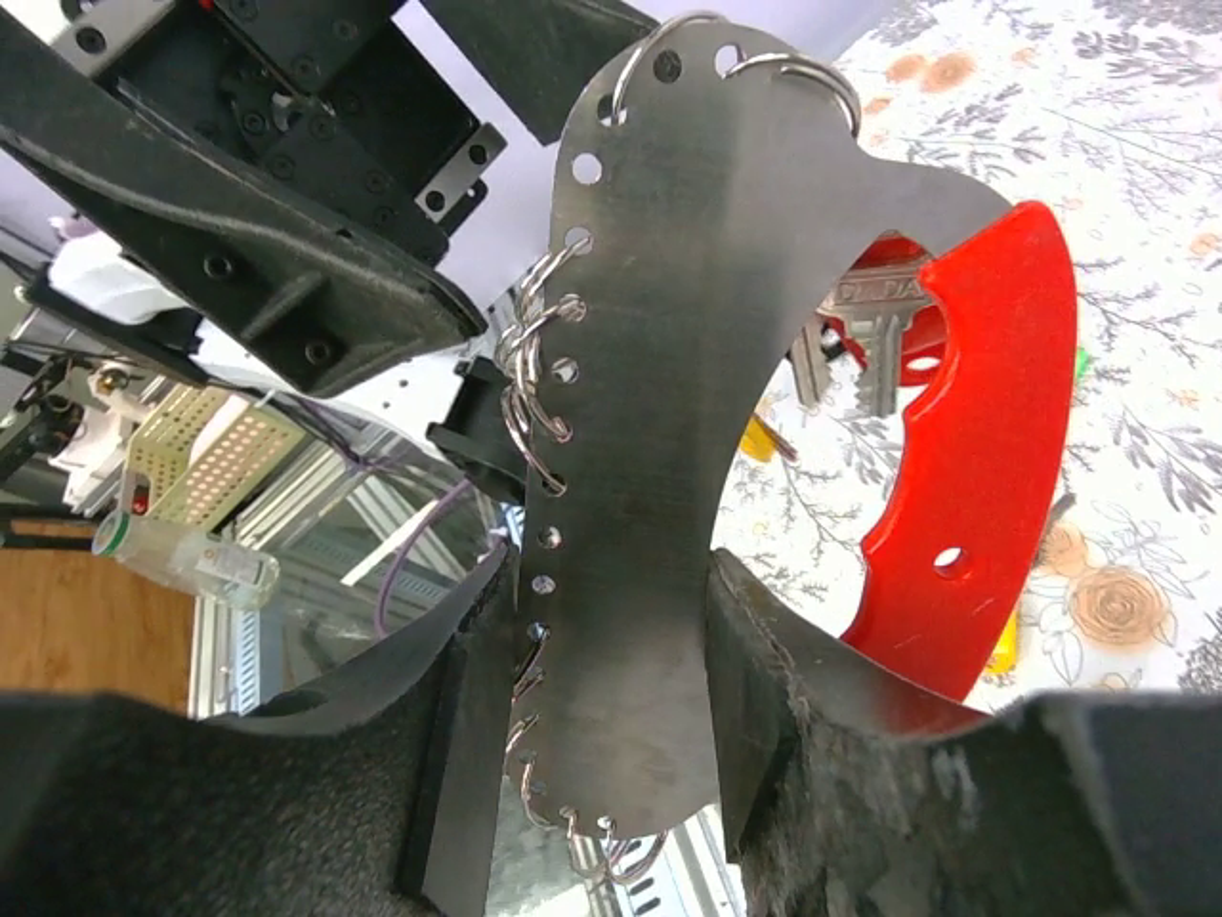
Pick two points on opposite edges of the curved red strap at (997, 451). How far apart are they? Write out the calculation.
Real span ≈ 2.5 cm
Opposite edges: (906, 432), (1058, 464)
Apparent span = sqrt((1058 - 906)^2 + (464 - 432)^2) = 155 px
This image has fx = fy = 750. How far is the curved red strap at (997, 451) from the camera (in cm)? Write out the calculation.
Distance from the camera = focal length * real span / apparent span = 750 * 2.5 / 155 = 12.1 cm
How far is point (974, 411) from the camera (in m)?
0.119
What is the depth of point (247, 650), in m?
0.793
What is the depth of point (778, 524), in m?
0.487
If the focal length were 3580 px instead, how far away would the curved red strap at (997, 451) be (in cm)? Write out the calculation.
Distance from the camera = focal length * real span / apparent span = 3580 * 2.5 / 155 = 57.7 cm
